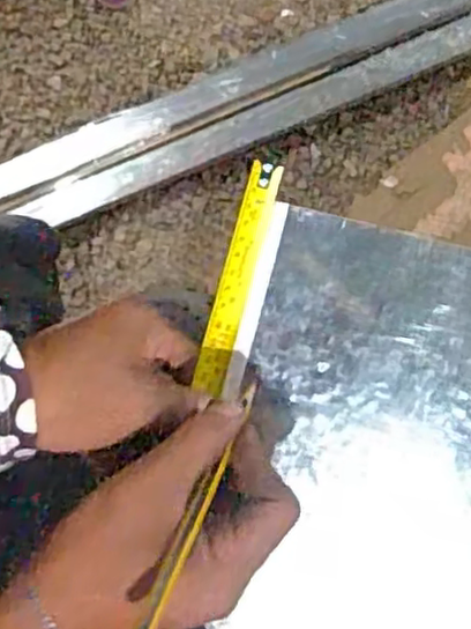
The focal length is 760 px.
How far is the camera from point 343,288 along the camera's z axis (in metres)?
0.45

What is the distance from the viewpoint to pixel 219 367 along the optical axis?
1.487 feet

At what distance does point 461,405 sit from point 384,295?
75mm

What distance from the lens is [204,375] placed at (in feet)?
1.48

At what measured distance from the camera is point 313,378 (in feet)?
1.48

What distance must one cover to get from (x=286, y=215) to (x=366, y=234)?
49 mm

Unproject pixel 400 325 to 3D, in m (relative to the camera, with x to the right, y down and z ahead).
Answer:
(0.096, 0.007, 0.443)

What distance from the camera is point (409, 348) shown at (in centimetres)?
44.2

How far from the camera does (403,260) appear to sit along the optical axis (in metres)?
0.44

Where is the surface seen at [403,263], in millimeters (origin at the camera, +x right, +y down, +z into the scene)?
(99, -29, 443)

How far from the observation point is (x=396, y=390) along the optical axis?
1.455 ft

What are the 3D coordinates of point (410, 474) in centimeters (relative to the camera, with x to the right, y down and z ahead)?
(9.9, 8.9, 44.1)

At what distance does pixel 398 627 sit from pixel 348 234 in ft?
0.69

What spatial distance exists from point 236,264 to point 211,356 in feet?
0.18

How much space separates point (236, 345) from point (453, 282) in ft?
0.43

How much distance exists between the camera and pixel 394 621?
424 millimetres

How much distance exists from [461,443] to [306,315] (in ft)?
0.37

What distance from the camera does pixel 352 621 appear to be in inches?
16.82
